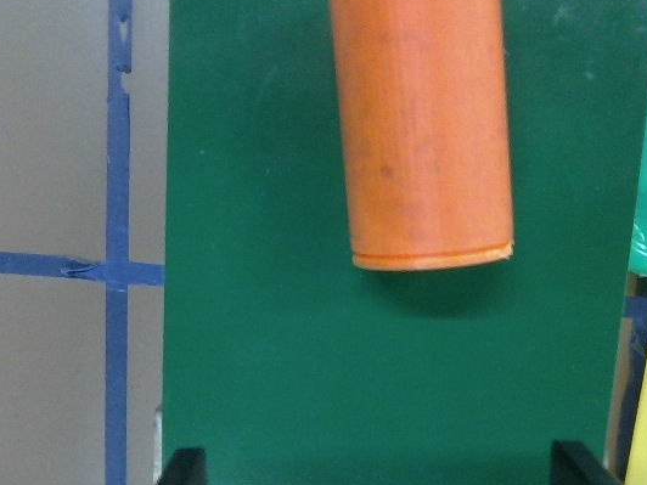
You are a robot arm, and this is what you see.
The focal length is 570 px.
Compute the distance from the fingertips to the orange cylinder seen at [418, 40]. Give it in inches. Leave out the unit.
4.4
